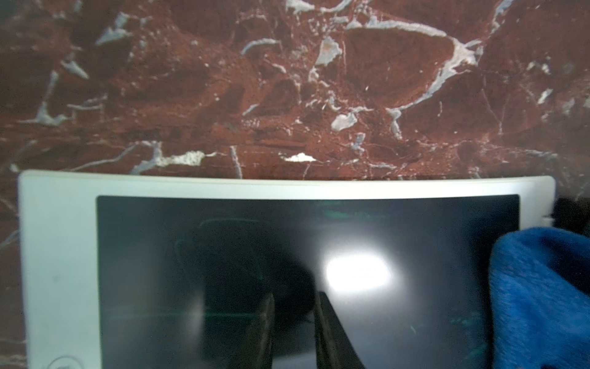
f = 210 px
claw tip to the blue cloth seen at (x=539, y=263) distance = 11 centimetres.
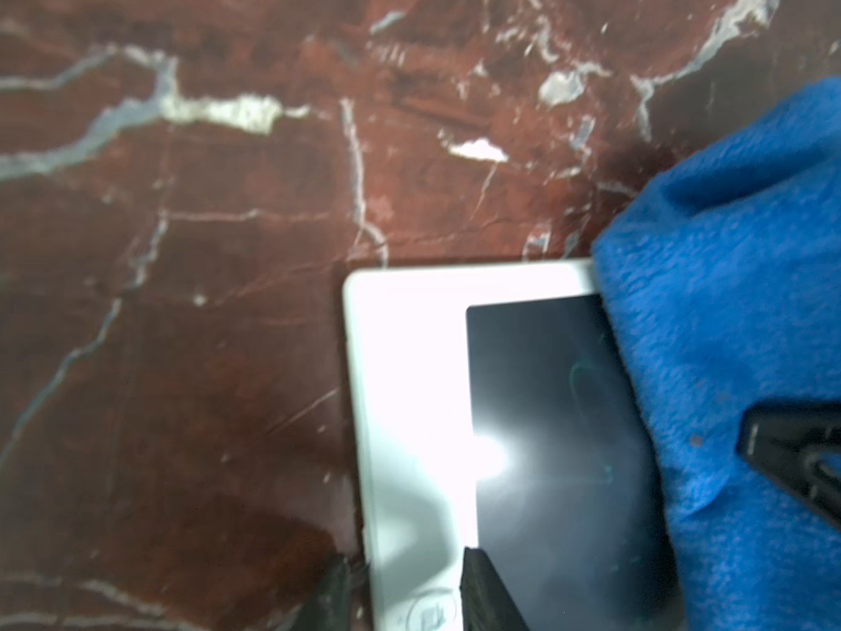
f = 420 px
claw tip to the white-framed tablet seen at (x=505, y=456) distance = 3 centimetres.
